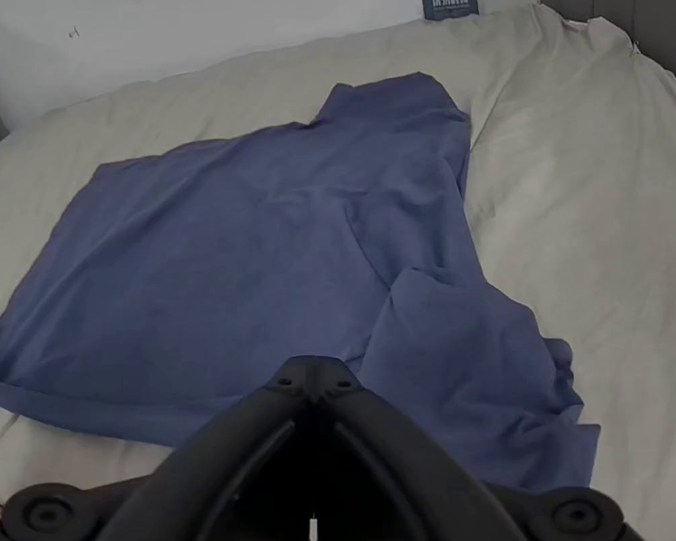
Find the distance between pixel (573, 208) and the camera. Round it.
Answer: about 34 cm
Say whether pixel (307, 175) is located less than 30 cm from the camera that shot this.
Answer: no
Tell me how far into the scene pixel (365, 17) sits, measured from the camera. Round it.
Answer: about 97 cm
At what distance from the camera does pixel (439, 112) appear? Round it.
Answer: about 46 cm
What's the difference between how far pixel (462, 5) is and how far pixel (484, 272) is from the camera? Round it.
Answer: about 60 cm
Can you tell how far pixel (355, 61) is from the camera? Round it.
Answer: about 73 cm
